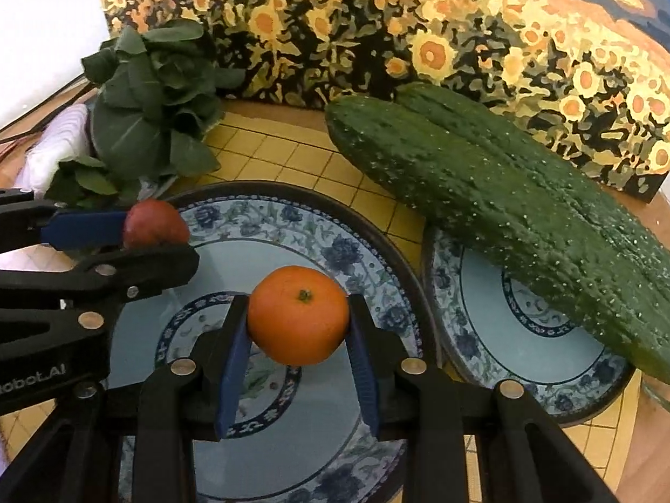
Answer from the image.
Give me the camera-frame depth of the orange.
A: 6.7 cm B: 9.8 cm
B
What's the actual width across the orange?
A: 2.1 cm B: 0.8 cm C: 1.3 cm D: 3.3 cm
D
